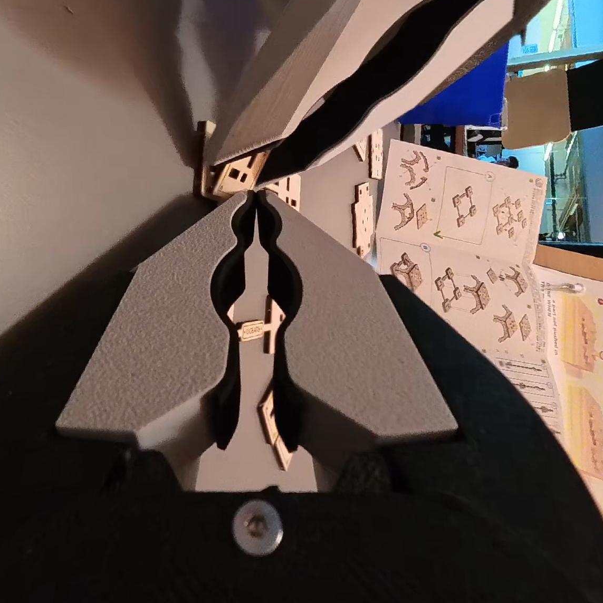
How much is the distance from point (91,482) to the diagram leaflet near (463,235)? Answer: My estimate is 40.2 centimeters.
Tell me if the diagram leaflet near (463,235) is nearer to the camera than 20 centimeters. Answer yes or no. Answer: No
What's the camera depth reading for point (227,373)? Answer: About 7.4 centimeters.
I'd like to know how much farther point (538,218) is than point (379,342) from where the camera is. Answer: My estimate is 34.4 centimeters.
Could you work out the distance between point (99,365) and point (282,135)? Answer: I'd say 8.1 centimeters.
